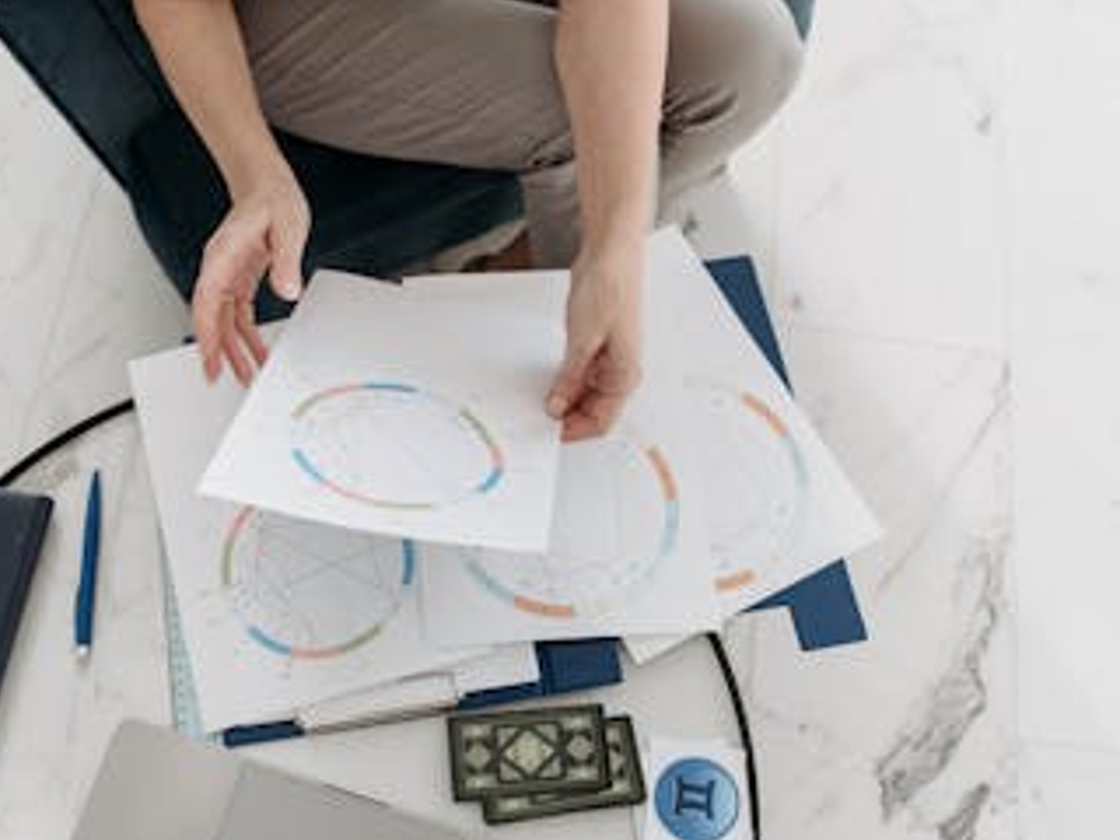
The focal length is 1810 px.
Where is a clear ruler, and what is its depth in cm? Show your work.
Location: (180, 659)
Edge pixels: (159, 544), (190, 736)
Apparent span = sqrt((190 - 159)**2 + (736 - 544)**2) = 194 px
Real span ~ 14.3 cm
Distance = focal length * real span / apparent span = 1810 * 14.3 / 194 = 133.4 cm
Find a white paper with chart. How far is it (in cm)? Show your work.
Location: (267, 572)
Edge pixels: (131, 365), (351, 691)
Apparent span = sqrt((351 - 131)**2 + (691 - 365)**2) = 393 px
Real span ~ 29.4 cm
Distance = focal length * real span / apparent span = 1810 * 29.4 / 393 = 135.4 cm
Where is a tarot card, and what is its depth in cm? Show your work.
Location: (526, 750)
Edge pixels: (449, 761), (603, 743)
Apparent span = sqrt((603 - 449)**2 + (761 - 743)**2) = 155 px
Real span ~ 11.1 cm
Distance = focal length * real span / apparent span = 1810 * 11.1 / 155 = 129.6 cm
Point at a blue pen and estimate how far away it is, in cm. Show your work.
Location: (89, 565)
Edge pixels: (82, 656), (96, 470)
Apparent span = sqrt((96 - 82)**2 + (656 - 470)**2) = 187 px
Real span ~ 13.9 cm
Distance = focal length * real span / apparent span = 1810 * 13.9 / 187 = 134.5 cm
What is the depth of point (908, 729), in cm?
180.6
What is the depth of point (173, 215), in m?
1.693
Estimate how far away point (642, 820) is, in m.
1.283
